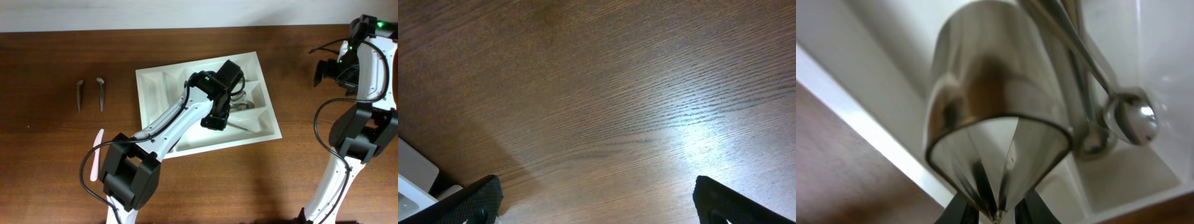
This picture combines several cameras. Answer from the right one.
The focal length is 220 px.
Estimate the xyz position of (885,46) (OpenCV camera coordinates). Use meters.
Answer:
(-0.075, -0.045, 0.147)

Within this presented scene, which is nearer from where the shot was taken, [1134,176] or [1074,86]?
[1074,86]

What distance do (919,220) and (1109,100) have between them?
0.267 meters

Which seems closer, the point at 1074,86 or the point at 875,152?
the point at 1074,86

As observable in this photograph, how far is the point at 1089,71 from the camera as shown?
17.4cm

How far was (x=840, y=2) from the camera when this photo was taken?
0.419 ft

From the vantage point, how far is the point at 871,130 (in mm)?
131

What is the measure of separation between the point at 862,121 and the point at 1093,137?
19.1 cm

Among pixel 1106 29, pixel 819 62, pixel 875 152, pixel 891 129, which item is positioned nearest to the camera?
pixel 819 62

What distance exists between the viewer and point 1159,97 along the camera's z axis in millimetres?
180

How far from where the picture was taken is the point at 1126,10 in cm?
15.4

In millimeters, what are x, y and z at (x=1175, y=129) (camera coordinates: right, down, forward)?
(158, 16, 183)

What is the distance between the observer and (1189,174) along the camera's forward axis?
0.204 meters

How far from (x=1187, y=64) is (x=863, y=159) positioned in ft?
0.922

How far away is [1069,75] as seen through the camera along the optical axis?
6.81 inches

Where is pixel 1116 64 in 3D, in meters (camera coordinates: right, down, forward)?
(0.102, -0.040, 0.177)

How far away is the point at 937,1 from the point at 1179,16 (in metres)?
0.152

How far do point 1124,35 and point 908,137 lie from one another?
178mm

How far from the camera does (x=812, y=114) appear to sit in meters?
0.178

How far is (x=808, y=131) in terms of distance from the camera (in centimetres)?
18.7

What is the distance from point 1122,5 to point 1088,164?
15.9cm

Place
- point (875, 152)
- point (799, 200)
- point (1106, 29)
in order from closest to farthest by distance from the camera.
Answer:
point (1106, 29), point (875, 152), point (799, 200)

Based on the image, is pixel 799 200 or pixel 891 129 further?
pixel 799 200
